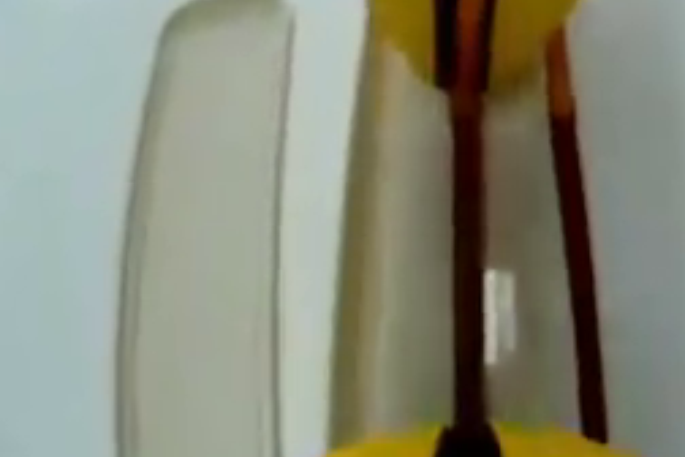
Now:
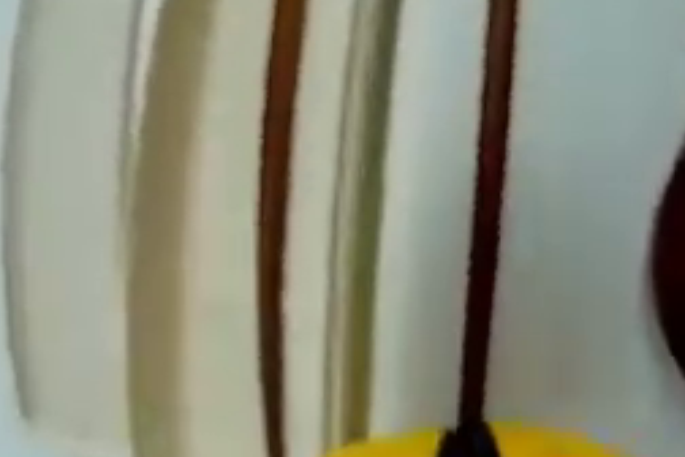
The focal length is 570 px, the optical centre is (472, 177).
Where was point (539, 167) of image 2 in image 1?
[684, 423]
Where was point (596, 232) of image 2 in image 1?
out of view
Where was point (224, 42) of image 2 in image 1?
[386, 319]
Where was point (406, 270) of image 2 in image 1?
out of view
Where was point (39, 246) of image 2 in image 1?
out of view
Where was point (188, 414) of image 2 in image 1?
out of view
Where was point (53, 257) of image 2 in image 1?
out of view
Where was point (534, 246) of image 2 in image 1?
out of view
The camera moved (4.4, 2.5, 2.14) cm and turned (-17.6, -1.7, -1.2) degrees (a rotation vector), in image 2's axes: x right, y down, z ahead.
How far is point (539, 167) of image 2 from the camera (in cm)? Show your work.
In image 1: (684, 423)
Lens distortion: too large to triangulate
Depth by eye ≈ 12.2 cm
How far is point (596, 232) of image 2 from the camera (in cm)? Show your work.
In image 1: out of view, so can't triangulate
Depth by eye ≈ 11.9 cm
